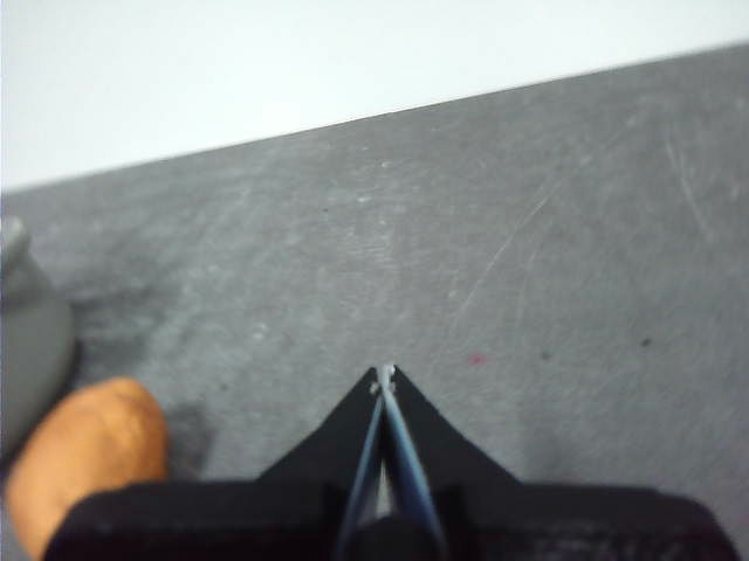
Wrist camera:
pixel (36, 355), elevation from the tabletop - 47 millimetres
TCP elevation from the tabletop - 121 millimetres
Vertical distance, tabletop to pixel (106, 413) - 52 millimetres
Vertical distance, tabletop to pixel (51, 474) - 50 millimetres
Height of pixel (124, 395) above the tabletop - 48 millimetres
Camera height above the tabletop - 214 millimetres
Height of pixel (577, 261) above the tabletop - 0 millimetres
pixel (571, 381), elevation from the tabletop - 0 millimetres
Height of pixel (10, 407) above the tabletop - 37 millimetres
